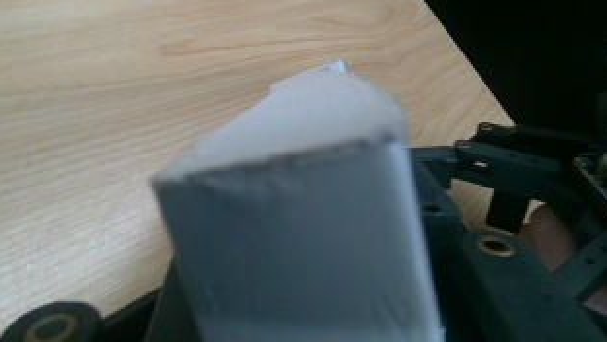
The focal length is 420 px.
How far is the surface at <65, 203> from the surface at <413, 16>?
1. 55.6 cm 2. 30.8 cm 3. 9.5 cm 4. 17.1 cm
2.

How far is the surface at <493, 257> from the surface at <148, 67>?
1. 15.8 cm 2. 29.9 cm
1.

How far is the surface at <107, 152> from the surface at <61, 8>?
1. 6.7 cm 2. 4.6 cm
1.

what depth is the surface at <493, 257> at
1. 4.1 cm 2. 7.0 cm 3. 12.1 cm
2.

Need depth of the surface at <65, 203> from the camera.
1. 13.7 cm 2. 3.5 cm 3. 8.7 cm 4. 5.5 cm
1.

